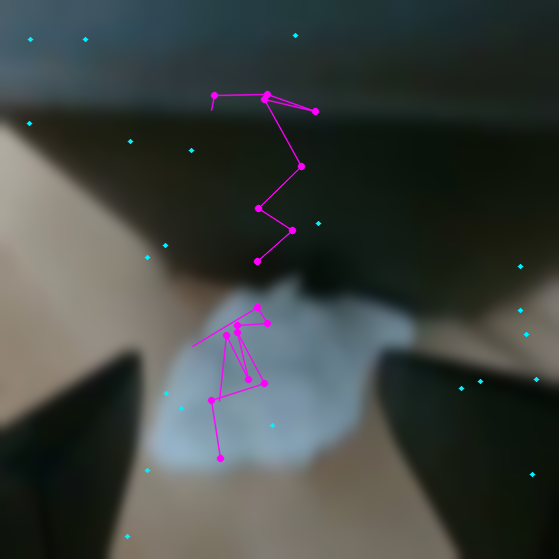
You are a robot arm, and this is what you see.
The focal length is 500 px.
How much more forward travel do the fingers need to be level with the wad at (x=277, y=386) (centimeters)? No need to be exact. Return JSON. {"estimate_cm": 2}
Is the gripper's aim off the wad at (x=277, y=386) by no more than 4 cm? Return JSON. {"estimate": true}
